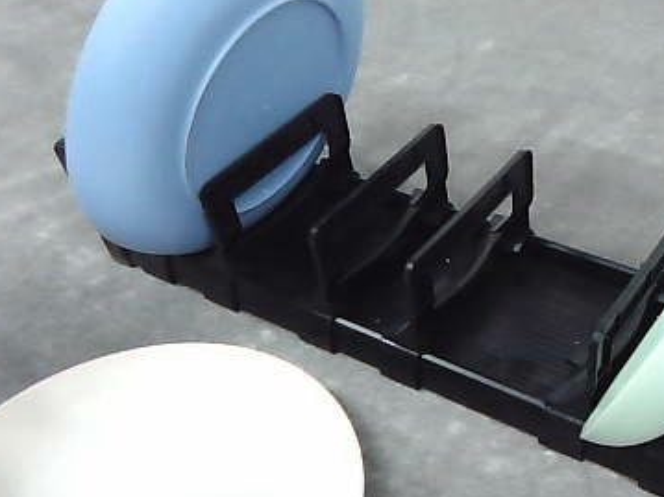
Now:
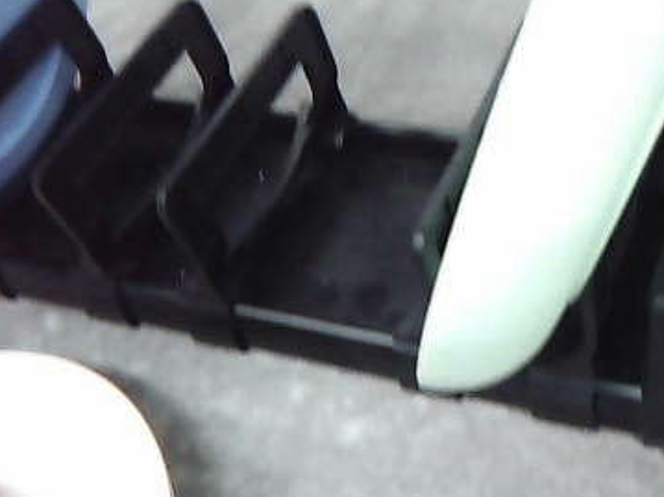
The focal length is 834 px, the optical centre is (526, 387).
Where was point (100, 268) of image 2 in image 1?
[327, 303]
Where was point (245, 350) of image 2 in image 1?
[418, 387]
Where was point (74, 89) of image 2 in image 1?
[315, 163]
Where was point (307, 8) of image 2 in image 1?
[530, 151]
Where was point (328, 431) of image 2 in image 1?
[475, 461]
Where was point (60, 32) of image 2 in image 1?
[327, 124]
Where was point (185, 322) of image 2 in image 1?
[378, 357]
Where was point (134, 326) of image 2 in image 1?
[332, 351]
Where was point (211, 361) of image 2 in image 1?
[390, 390]
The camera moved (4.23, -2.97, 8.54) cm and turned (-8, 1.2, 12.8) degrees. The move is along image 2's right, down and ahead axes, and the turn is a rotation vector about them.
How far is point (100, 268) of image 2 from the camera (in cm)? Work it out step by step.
Same point in image 1: (327, 303)
Lens distortion: small
Corrected for the turn = (327, 303) rotated by (8, -1.2, -12.8) degrees = (277, 233)
Disparity in x = 277 − 100 = 177 px
Pixels from centre = 277 − 526 = -249 px
Depth = (focal length × move right − pixels from centre × move ahead) ÷ disparity = (834 × 4.23 − (-249) × 8.54) ÷ 177 = (3527.82 − (-2126.46)) ÷ 177 = 5654.28 ÷ 177 = 31.9 cm
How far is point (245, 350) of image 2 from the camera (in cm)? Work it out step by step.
Same point in image 1: (418, 387)
Lens distortion: small
Corrected for the turn = (418, 387) rotated by (8, -1.2, -12.8) degrees = (389, 297)
Disparity in x = 389 − 245 = 144 px
Pixels from centre = 389 − 526 = -137 px
Depth = (focal length × move right − pixels from centre × move ahead) ÷ disparity = (834 × 4.23 − (-137) × 8.54) ÷ 144 = (3527.82 − (-1169.98)) ÷ 144 = 4697.8 ÷ 144 = 32.6 cm
